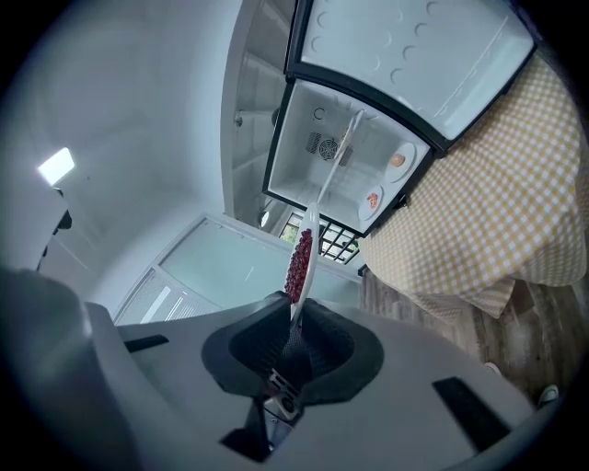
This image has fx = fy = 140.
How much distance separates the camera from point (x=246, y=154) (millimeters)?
3627
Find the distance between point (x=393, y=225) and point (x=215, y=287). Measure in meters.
1.547
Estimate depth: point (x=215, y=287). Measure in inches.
49.8
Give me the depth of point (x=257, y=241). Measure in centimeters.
176.9
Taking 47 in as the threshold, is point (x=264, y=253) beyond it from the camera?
Yes
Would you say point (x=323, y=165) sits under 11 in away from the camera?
No
